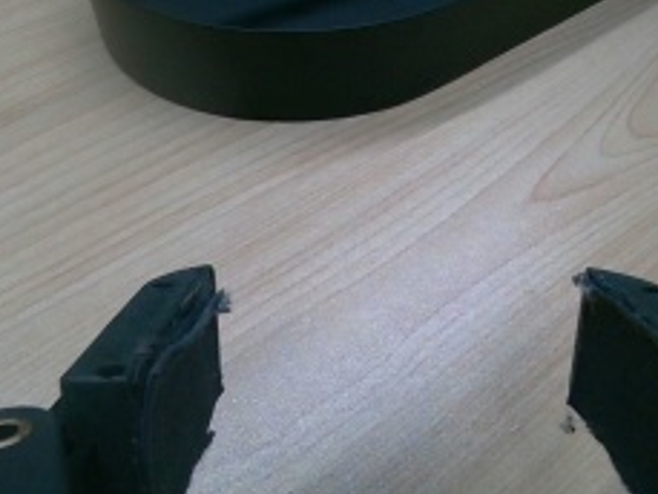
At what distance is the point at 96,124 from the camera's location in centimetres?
19.9

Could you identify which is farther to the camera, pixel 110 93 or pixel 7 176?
pixel 110 93

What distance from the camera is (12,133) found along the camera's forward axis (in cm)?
19.7

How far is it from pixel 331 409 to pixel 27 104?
0.147 metres

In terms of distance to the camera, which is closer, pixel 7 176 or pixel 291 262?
pixel 291 262

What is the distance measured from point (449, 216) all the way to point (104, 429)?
0.397 feet

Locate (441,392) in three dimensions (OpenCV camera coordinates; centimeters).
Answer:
(2.5, 3.2, 13.6)

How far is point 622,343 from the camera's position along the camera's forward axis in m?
0.085

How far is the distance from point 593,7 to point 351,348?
7.08 inches

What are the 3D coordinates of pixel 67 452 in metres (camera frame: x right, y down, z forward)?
(-0.029, 0.022, 0.067)

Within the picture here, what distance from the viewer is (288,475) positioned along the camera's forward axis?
0.408 ft

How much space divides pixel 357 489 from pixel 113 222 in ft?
0.321

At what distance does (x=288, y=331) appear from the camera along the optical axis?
14.7 cm

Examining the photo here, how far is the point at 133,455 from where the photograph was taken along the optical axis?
0.069m

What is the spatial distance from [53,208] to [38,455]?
0.127m

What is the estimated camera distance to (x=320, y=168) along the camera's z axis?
184 mm

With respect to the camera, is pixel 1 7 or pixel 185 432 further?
pixel 1 7

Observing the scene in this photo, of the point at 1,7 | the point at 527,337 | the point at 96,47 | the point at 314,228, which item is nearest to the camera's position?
the point at 527,337

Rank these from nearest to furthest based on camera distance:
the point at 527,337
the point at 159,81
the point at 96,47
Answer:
the point at 527,337 → the point at 159,81 → the point at 96,47

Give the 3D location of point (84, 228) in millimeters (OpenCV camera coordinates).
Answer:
(-66, -5, 170)

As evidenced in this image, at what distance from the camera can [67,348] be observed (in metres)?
0.145

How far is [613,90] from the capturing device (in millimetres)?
207
